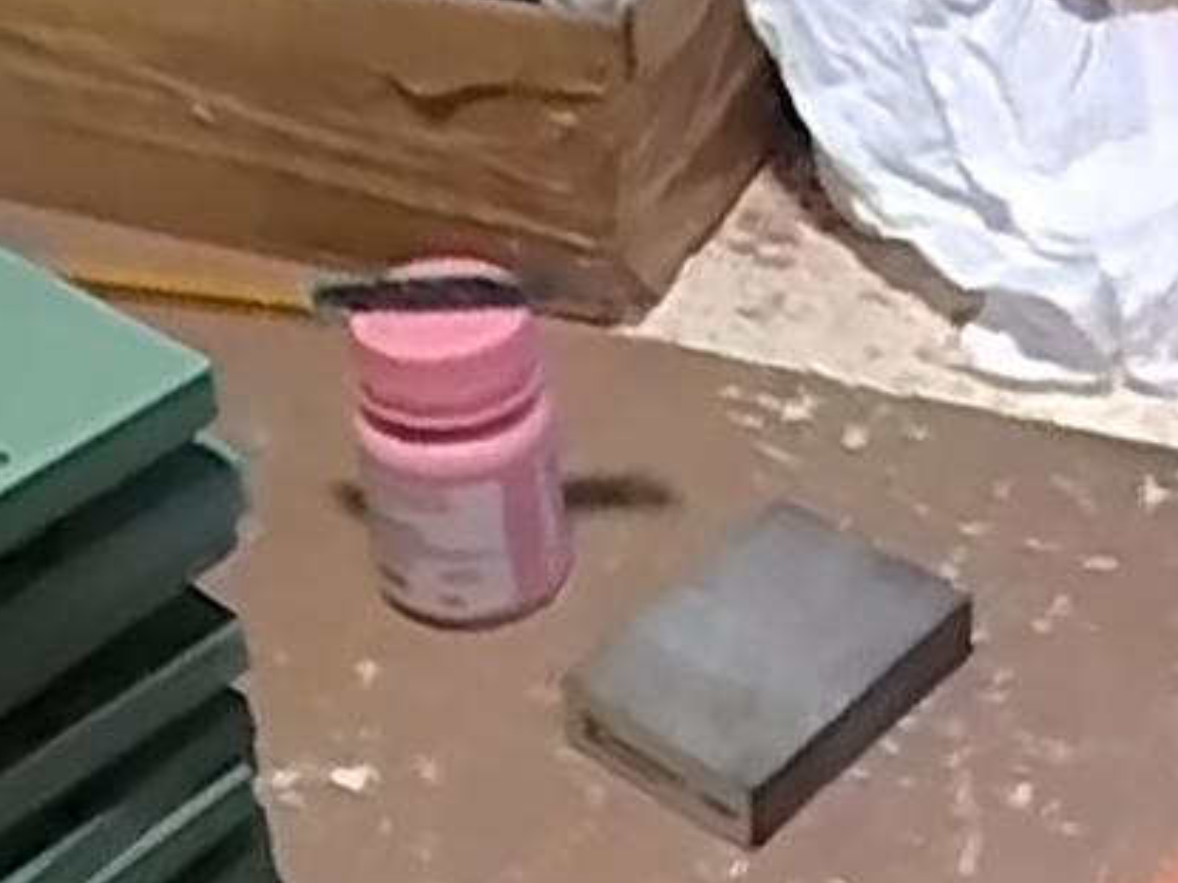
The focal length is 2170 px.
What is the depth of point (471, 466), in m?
0.609
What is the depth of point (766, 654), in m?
0.601
